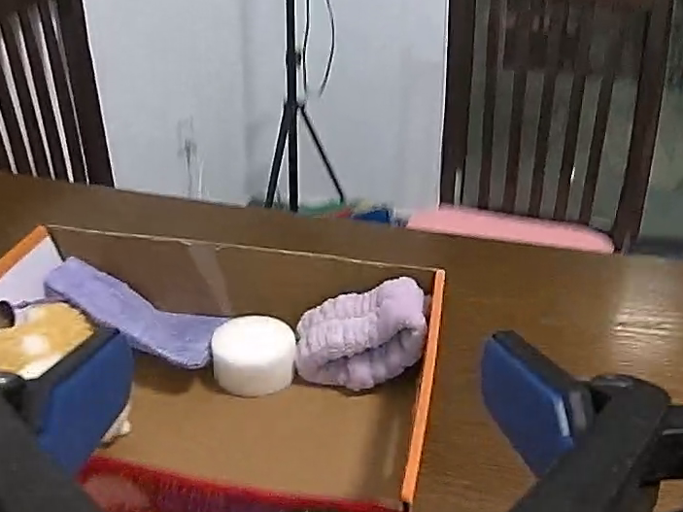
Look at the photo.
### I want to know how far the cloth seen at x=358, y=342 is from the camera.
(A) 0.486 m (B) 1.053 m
(A) 0.486 m

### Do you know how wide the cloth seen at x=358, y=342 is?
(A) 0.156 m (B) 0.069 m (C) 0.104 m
(B) 0.069 m

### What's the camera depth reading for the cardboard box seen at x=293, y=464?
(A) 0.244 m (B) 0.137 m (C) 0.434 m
(C) 0.434 m

